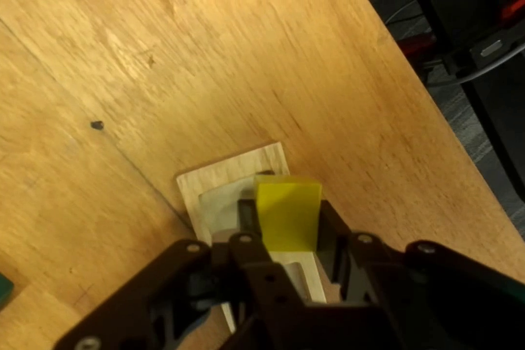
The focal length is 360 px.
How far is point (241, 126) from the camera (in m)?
0.180
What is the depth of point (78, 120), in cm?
17.0
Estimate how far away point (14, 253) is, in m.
0.176
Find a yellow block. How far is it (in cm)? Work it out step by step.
Pixel: (287, 193)
Edge pixels: (257, 213), (319, 213)
Span in pixels = 319 - 257 = 62 px
Real span: about 2.7 cm
Depth = focal length * real span / span in pixels = 360 * 2.7 / 62 = 15.7 cm
